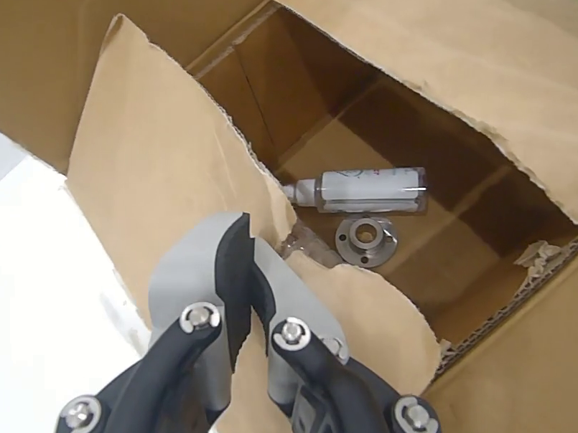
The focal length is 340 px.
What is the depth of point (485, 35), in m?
0.183
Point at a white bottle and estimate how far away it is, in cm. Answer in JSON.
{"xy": [353, 191], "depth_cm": 30.9}
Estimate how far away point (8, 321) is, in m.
0.424
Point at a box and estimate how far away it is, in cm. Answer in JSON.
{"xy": [347, 31], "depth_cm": 20.8}
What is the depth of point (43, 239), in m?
0.447
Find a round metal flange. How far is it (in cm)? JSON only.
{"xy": [366, 241], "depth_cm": 32.8}
